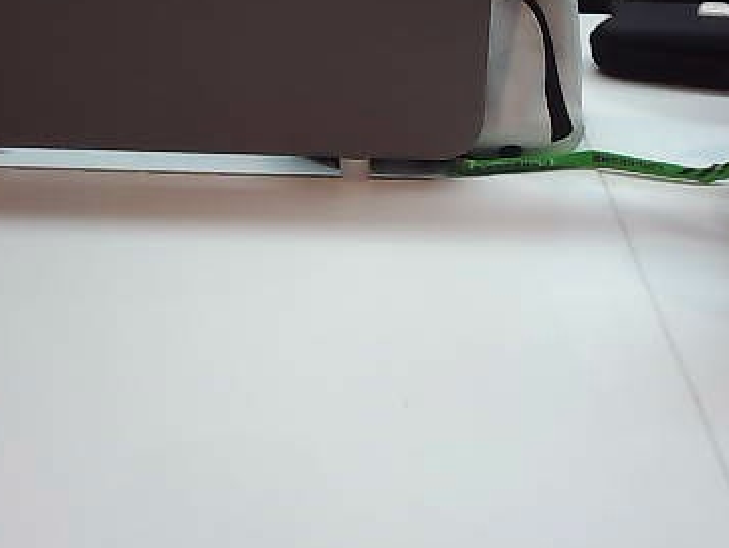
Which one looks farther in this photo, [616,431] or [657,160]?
[657,160]

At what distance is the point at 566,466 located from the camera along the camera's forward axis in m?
0.417

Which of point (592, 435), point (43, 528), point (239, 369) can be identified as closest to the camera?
point (43, 528)

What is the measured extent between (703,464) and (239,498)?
0.680 ft

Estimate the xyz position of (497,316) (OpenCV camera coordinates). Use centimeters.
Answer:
(7.8, 2.5, 53.9)

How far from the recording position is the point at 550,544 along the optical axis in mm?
373

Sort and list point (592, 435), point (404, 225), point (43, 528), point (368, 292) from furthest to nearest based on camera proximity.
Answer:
point (404, 225), point (368, 292), point (592, 435), point (43, 528)

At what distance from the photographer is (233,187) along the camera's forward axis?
28.47 inches

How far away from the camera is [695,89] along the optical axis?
0.983 meters

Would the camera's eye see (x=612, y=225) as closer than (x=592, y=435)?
No

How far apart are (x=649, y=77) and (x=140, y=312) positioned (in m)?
0.698

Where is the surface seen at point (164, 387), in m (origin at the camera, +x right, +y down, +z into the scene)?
(-0.102, 0.057, 0.472)

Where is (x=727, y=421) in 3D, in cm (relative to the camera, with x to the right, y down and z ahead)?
(17.5, 7.1, 44.7)

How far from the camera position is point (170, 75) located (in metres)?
0.700

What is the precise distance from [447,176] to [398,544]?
41.7 cm

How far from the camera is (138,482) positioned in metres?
0.407

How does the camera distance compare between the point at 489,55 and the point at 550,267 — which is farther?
the point at 489,55

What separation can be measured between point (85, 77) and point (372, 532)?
47.0cm

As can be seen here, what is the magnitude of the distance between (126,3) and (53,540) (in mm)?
433

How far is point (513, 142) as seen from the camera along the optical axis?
76.3 cm

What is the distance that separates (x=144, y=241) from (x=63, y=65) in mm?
175

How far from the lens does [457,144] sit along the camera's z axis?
0.710 metres

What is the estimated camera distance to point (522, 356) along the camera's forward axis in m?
0.498
